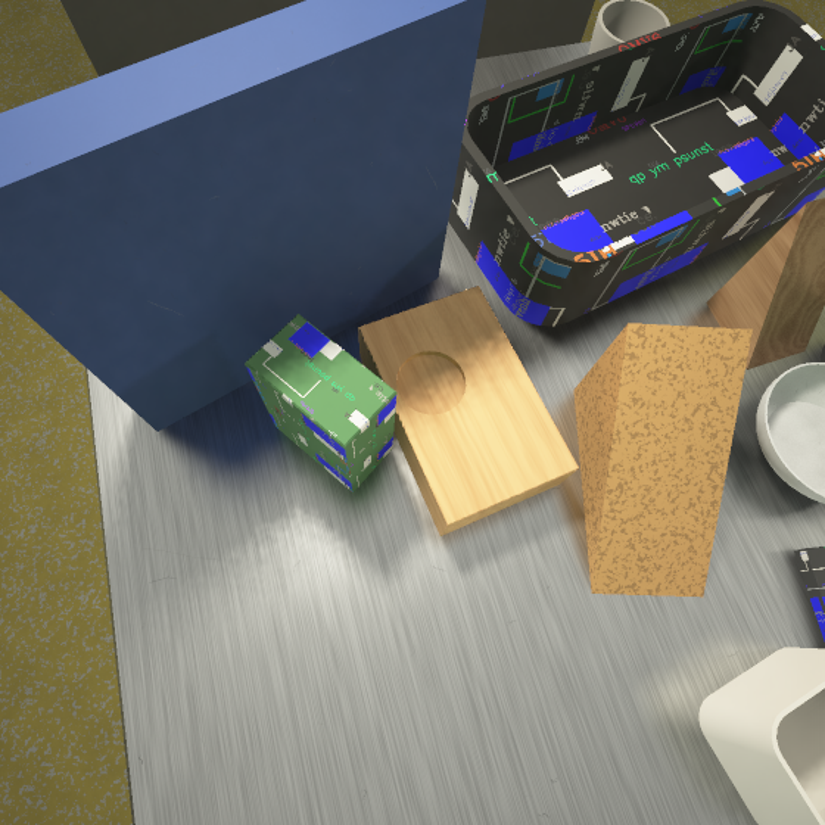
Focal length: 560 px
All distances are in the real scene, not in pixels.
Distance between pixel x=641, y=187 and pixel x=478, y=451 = 9.8 inches
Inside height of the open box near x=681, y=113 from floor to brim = 2.4 inches
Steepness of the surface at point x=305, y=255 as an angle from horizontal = 90°
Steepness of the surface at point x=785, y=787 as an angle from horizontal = 90°
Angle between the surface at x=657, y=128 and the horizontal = 0°
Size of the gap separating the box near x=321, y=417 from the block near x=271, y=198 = 1.0 inches
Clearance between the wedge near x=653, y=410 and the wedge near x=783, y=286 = 2.2 inches
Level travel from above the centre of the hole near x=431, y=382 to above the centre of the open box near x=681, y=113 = 9.0 inches
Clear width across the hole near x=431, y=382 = 1.5 inches
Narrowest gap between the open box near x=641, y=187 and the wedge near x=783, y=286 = 1.2 inches
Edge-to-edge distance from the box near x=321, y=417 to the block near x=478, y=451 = 0.2 inches
